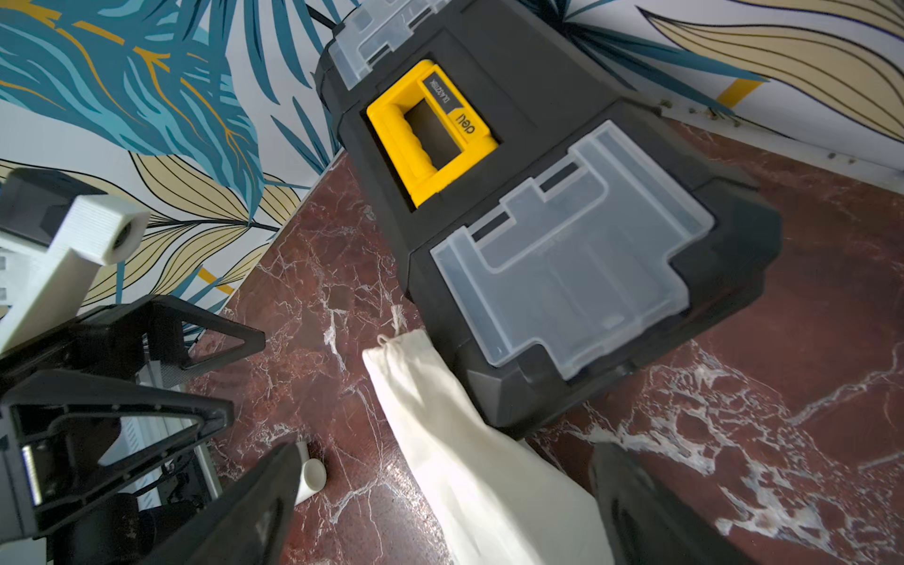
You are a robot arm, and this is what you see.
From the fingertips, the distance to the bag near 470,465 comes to 3.2 in.
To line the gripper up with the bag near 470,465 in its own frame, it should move 0.5 in right and 2.6 in down.
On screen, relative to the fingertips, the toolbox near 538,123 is higher.
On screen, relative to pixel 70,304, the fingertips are lower.
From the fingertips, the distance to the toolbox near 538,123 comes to 7.5 in.
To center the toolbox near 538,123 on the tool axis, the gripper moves 2.3 in right and 3.1 in up.
